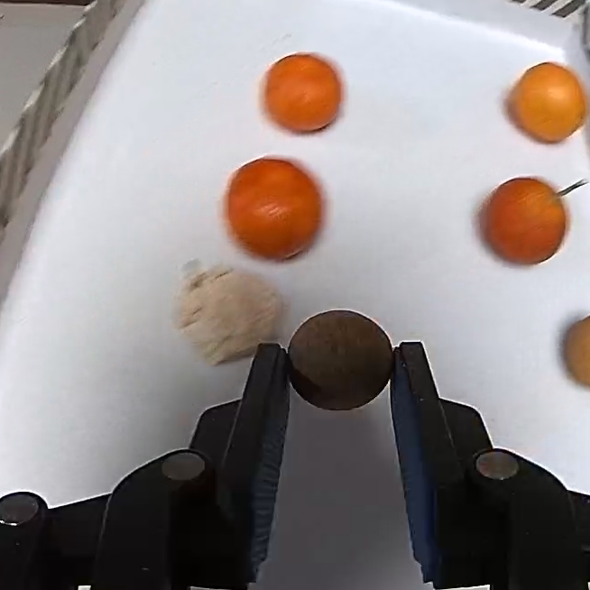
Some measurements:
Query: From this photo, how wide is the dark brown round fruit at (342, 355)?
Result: 2.2 centimeters.
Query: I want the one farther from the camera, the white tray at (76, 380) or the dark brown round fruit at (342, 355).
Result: The white tray.
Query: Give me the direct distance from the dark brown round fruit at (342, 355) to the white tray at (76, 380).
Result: 9.0 centimeters.
